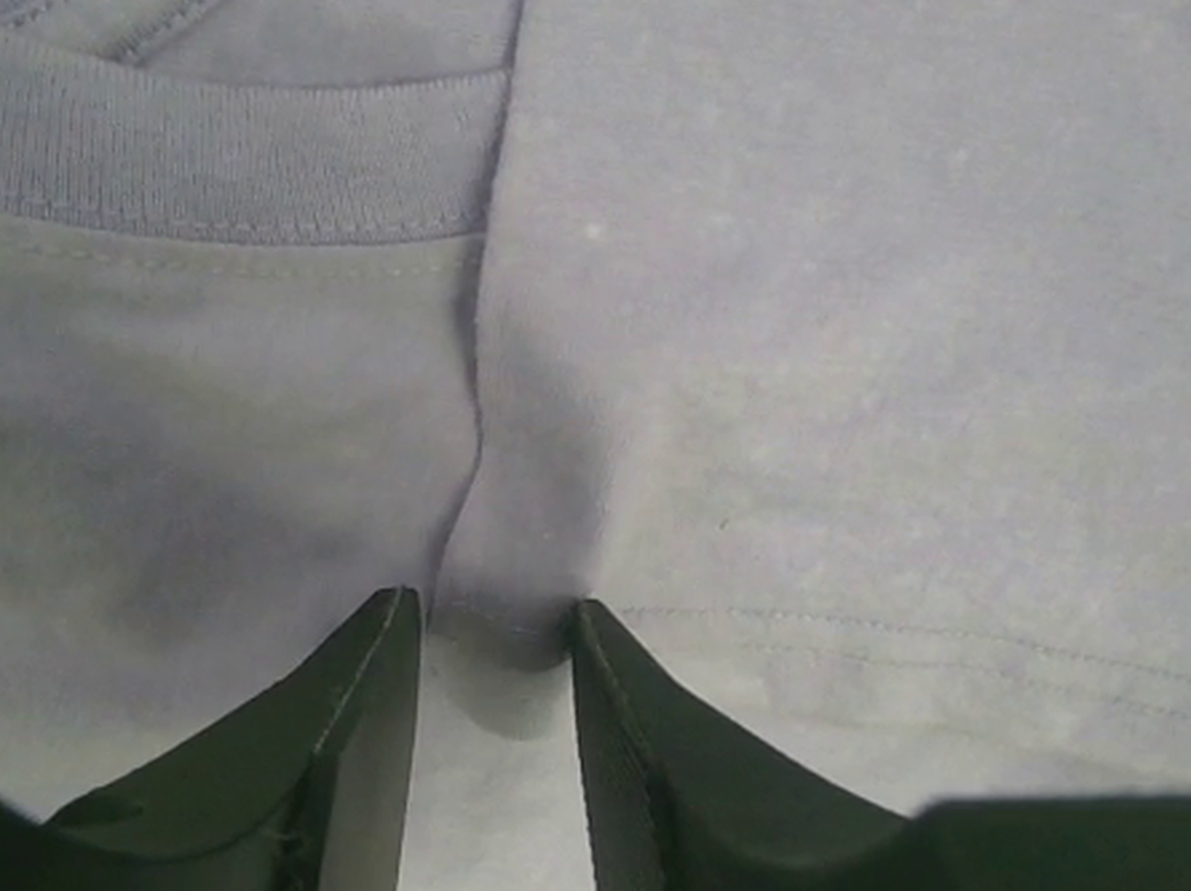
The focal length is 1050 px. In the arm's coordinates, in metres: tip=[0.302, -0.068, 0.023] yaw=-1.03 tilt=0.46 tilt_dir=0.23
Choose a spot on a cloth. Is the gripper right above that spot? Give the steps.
Cloth: at (895, 330)
Where the gripper would land: (475, 580)
Error right in the picture ≈ 0.063 m
Error up in the picture ≈ 0.035 m
Picture right, in the arm's axes = (cos(yaw), sin(yaw)) = (cos(-1.03), sin(-1.03)) = (0.515, -0.857)
Picture up, in the arm's axes = (-sin(yaw), cos(yaw)) = (0.857, 0.515)
Move = error right × picture right + error up × picture up = 0.063 × (0.515, -0.857) + 0.035 × (0.857, 0.515) = (0.062, -0.036) m
New position = tip + move = (0.302, -0.068) + (0.062, -0.036) = (0.364, -0.104) m
Distance to move = √(0.062² + (-0.036)²) = 0.072 m
Lined up (within 0.02 m)? 0.072 ≥ 0.02, so no
